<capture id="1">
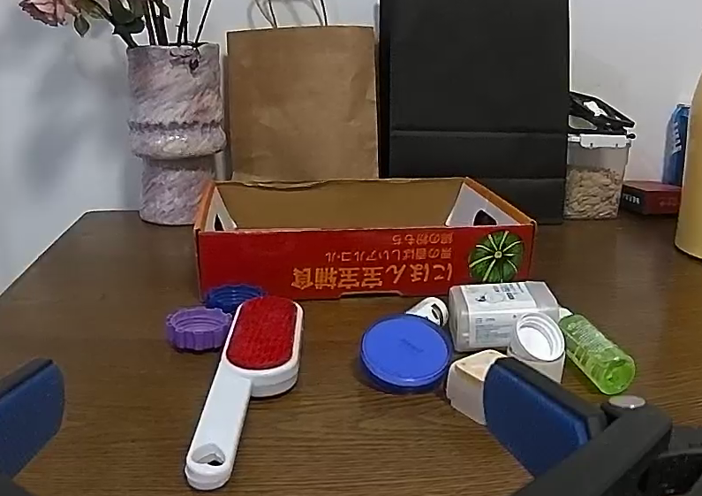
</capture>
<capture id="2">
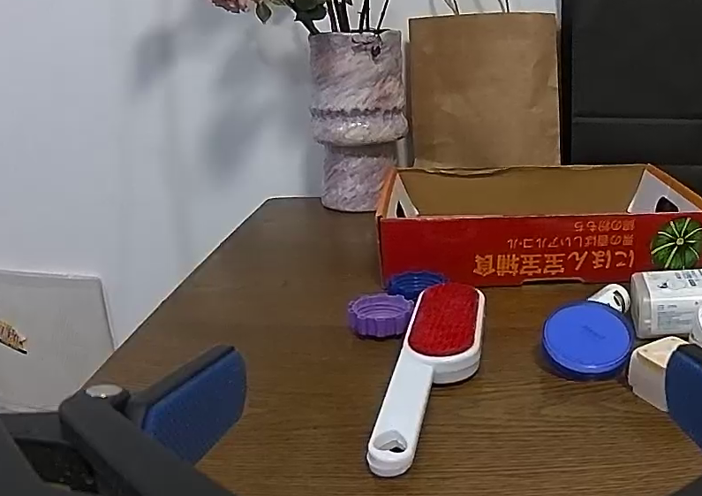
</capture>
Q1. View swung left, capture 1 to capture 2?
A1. Yes

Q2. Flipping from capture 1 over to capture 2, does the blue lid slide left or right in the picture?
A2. Right

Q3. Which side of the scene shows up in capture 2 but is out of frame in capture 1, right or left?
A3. Left

